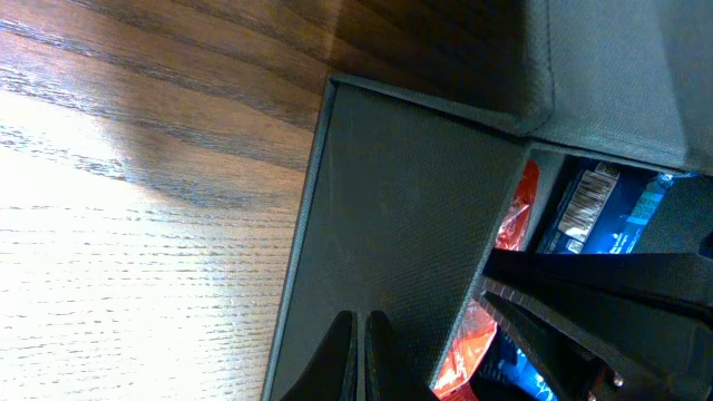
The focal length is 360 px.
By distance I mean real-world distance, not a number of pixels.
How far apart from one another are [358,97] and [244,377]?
0.436ft

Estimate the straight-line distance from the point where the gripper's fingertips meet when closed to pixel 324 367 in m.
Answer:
0.032

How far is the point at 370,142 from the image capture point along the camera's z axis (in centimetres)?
10.7

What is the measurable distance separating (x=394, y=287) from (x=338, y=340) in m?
0.023

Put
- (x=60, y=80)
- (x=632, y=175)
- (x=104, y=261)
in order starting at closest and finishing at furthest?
1. (x=60, y=80)
2. (x=104, y=261)
3. (x=632, y=175)

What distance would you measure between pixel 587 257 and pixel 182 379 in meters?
0.161

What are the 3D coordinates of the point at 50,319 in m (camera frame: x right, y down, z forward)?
(-0.099, 0.038, 0.114)

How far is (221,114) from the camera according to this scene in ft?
0.373

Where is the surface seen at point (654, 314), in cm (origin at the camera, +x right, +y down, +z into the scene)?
(8.2, 3.1, 9.9)

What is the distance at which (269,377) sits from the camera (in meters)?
0.166

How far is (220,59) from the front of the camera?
0.352 feet

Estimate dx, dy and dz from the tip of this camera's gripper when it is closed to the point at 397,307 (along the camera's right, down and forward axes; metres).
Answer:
(0.011, -0.007, -0.004)

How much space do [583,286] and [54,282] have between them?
0.538ft

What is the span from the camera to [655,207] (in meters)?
0.173

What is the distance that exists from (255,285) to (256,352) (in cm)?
3.7

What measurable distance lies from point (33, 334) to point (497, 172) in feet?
0.477

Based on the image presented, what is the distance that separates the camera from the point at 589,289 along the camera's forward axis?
0.111 m

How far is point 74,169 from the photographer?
0.101m

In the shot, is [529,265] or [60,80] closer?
[60,80]

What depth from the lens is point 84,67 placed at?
0.093m

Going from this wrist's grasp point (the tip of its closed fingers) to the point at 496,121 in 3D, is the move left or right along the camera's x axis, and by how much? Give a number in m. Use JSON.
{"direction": "right", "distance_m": 0.028}

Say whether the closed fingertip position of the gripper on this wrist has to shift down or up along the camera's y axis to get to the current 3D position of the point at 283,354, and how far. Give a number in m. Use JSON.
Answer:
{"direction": "down", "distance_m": 0.033}

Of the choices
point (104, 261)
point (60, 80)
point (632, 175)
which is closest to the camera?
point (60, 80)

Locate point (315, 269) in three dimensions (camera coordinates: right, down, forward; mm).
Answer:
(-16, 25, 131)

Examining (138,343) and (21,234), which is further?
(138,343)

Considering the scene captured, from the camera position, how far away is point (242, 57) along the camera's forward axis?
11.0 centimetres
